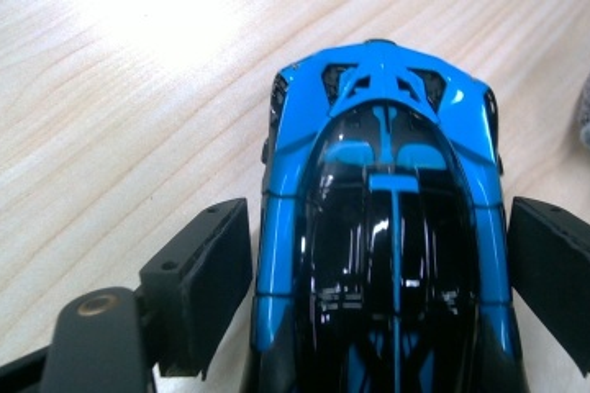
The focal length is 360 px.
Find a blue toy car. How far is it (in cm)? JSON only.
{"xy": [384, 313], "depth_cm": 6.7}
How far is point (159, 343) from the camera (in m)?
0.063
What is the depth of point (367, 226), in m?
0.072
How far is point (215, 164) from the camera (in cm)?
12.1
